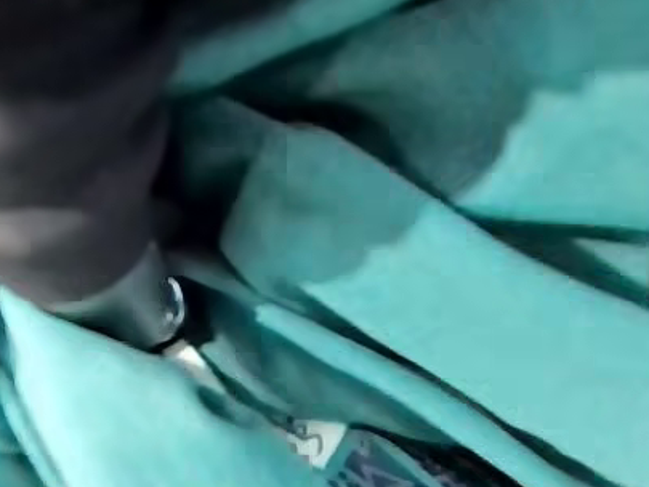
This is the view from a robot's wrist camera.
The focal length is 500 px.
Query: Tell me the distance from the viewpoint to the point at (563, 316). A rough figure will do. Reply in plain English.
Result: 0.09m, roughly.
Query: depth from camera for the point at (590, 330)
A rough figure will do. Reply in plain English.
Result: 0.09m from the camera.
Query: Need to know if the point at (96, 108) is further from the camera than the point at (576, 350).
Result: No
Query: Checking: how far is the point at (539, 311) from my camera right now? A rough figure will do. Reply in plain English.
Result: Roughly 0.09m.
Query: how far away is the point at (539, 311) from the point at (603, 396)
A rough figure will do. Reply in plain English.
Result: I get 0.02m.
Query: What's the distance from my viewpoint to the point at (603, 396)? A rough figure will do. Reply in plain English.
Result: I'd estimate 0.09m.
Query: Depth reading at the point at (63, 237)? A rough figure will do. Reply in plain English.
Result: Depth: 0.08m.
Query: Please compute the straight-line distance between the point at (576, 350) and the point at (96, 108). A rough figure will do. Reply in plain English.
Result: Best guess: 0.09m.
